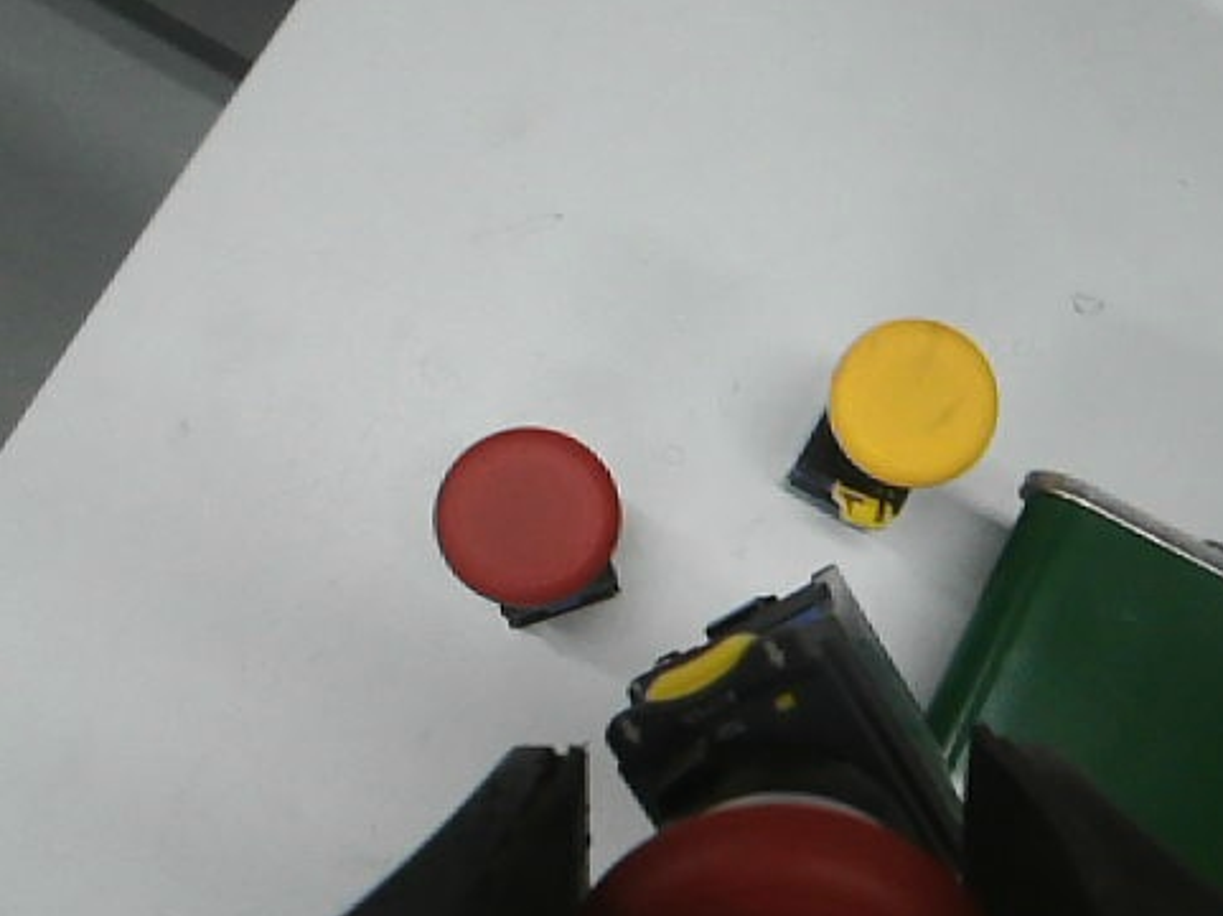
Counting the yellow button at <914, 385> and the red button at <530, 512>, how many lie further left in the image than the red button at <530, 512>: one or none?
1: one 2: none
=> 2
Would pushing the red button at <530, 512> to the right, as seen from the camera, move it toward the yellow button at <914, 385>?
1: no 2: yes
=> 2
